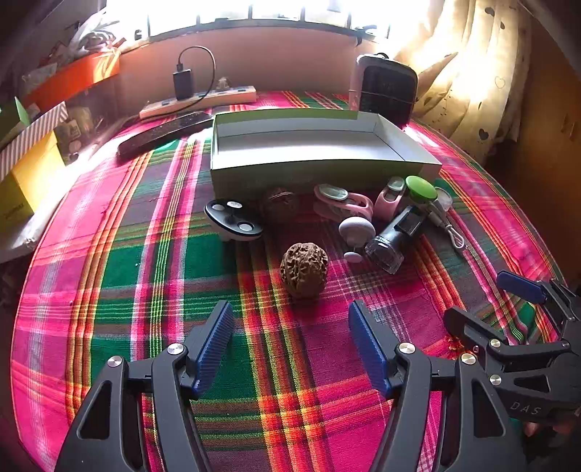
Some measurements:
Would you mind estimating how wide the brown walnut is?
a. 2.6 cm b. 1.4 cm c. 5.2 cm
Answer:
a
Please compare the black disc gadget and the dark remote and say which is nearer to the camera.
a. the black disc gadget b. the dark remote
Answer:
a
which is nearer, the fan heater or the charger
a. the fan heater b. the charger
Answer:
a
Let me know the depth of the green-capped knob.
a. 119.7 cm b. 32.0 cm c. 16.6 cm d. 61.9 cm
Answer:
c
